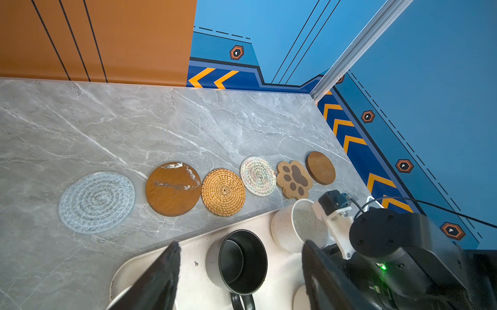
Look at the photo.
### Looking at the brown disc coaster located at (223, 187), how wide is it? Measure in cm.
10.5cm

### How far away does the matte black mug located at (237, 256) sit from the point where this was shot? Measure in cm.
35.1cm

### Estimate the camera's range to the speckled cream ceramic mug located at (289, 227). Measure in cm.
33.8cm

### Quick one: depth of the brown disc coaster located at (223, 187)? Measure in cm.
41.1cm

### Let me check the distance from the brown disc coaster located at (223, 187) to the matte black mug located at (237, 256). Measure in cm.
13.7cm

